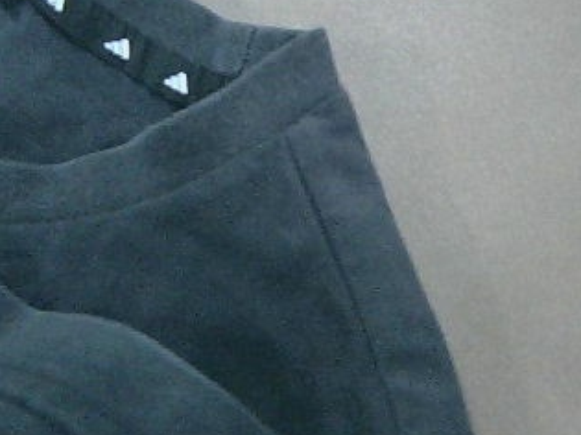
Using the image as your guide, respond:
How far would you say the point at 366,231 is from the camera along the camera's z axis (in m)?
0.172

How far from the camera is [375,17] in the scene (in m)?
0.198

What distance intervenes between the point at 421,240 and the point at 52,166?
0.085 metres

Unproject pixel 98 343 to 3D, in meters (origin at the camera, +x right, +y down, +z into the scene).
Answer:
(-0.039, 0.026, 0.182)

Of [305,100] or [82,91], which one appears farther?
[82,91]

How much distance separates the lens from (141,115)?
0.652 ft

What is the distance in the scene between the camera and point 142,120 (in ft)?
0.651

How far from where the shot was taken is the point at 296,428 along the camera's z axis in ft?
0.558

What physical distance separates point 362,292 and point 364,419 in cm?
2.4

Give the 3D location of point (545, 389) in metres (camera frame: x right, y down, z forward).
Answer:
(0.049, 0.033, 0.165)

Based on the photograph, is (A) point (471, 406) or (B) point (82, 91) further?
(B) point (82, 91)

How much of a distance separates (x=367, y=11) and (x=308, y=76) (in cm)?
2.9

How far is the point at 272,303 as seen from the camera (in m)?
0.175

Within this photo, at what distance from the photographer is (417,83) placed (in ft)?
0.625

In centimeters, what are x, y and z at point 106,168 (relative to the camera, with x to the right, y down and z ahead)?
(-4.1, -1.1, 19.2)

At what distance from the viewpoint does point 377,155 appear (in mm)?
188

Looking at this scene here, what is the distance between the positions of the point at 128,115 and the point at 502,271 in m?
0.092

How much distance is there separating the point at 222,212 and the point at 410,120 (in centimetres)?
4.6

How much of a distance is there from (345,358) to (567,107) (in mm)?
72

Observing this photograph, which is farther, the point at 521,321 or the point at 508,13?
the point at 508,13

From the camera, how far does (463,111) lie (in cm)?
18.6
